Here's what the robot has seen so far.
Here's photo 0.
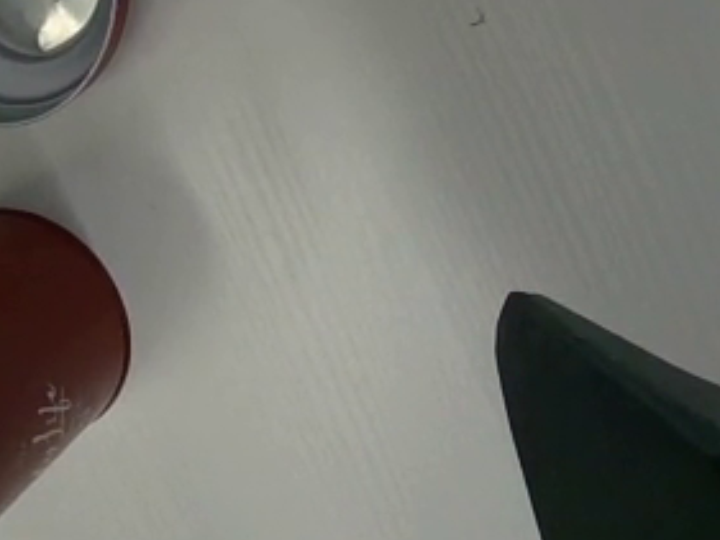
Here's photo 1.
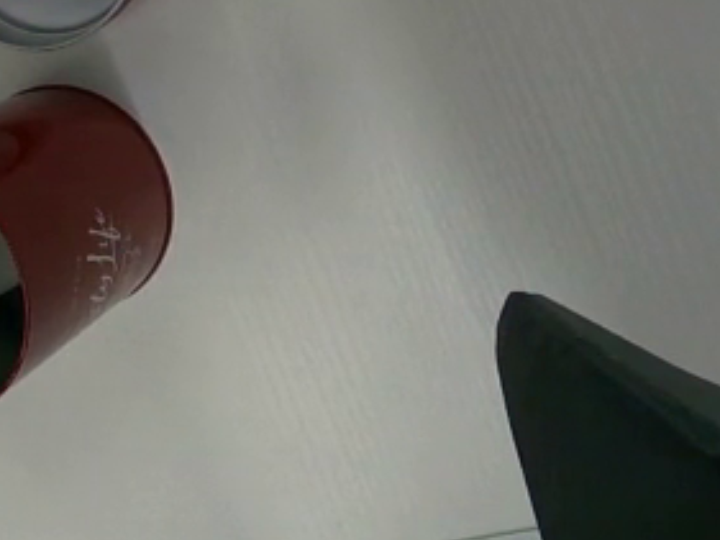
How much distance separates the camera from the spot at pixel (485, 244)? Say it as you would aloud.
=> Thirty-three centimetres.
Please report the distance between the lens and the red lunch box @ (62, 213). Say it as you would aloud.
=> Twenty-nine centimetres.
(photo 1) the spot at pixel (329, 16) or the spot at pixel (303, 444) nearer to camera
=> The spot at pixel (329, 16).
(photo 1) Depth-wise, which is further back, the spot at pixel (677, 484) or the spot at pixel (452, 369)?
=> The spot at pixel (452, 369).
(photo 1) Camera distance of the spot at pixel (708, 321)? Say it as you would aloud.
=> Thirty-two centimetres.
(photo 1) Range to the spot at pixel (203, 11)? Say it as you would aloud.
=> Thirty-three centimetres.
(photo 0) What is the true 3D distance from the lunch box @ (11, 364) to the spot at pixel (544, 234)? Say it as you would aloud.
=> Fifteen centimetres.
